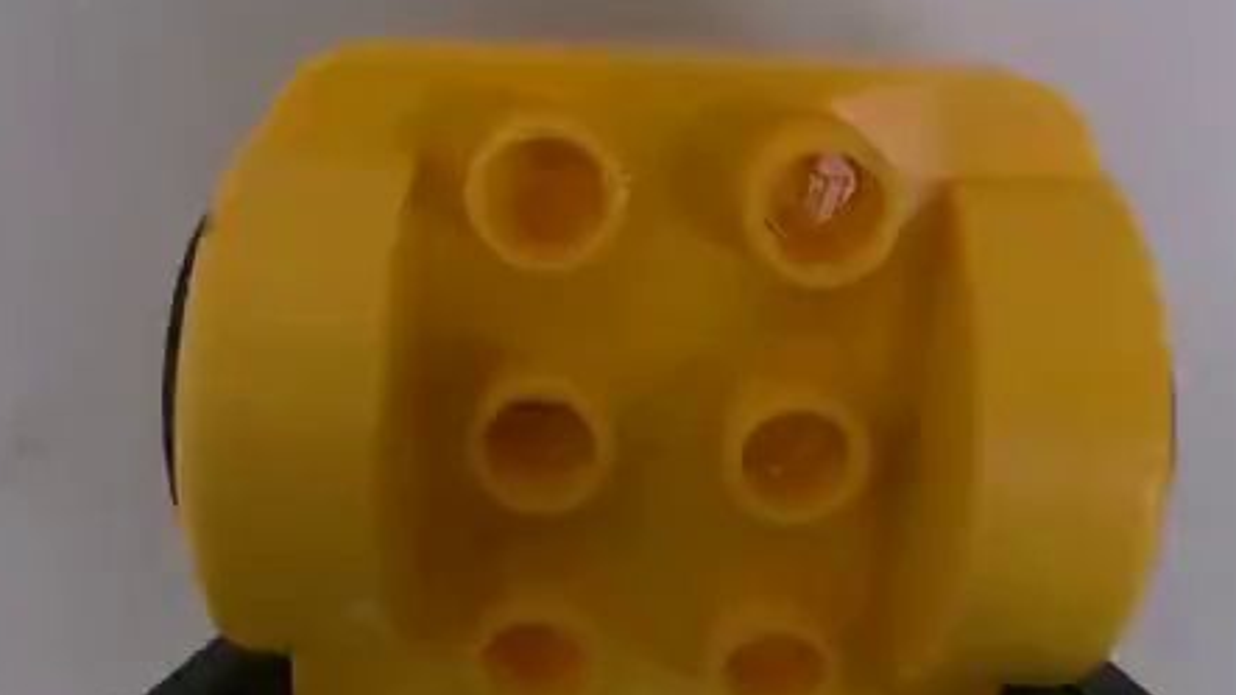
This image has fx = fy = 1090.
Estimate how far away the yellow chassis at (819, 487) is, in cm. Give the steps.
Real size ~ 5.6 cm
Edges: (177, 487), (1167, 487)
Size in the image = 1167 - 177 = 990 px
Distance = focal length * real size / size in the image = 1090 * 5.6 / 990 = 6.2 cm
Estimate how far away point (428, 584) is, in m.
0.069
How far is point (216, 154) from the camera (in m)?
0.096
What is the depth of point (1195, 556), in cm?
11.2
